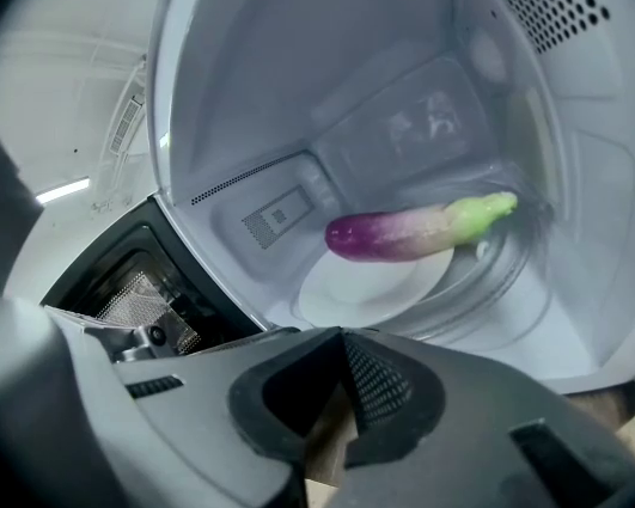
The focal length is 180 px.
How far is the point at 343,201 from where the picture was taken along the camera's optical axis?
34.6 centimetres

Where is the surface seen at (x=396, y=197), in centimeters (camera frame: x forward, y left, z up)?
(28.6, -13.7, 9.8)

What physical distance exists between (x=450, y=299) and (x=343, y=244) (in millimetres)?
97

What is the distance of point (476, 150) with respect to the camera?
0.17 m

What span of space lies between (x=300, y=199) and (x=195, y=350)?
0.28 meters

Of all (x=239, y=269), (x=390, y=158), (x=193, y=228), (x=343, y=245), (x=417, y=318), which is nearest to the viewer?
(x=417, y=318)

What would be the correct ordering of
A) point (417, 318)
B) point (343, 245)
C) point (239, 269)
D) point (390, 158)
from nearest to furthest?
point (417, 318)
point (343, 245)
point (239, 269)
point (390, 158)

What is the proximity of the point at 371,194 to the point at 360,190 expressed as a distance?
22mm

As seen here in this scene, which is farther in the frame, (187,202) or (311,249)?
(311,249)

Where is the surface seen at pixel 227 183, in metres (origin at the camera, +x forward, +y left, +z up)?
(0.211, 0.116, 0.087)

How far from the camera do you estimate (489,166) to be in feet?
0.52

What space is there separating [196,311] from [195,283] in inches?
1.34

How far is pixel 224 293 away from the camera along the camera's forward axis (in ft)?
0.69

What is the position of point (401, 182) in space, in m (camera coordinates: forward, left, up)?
(0.268, -0.140, 0.121)

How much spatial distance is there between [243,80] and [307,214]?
0.25 meters

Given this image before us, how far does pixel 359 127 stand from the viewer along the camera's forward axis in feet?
0.79

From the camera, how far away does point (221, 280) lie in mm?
205

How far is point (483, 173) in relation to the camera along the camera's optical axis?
0.17 metres

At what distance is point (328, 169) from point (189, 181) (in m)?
0.25

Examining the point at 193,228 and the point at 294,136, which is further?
the point at 294,136

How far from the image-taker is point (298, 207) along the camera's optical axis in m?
0.31

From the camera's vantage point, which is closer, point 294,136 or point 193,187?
point 193,187

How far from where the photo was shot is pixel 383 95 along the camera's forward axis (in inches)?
7.34
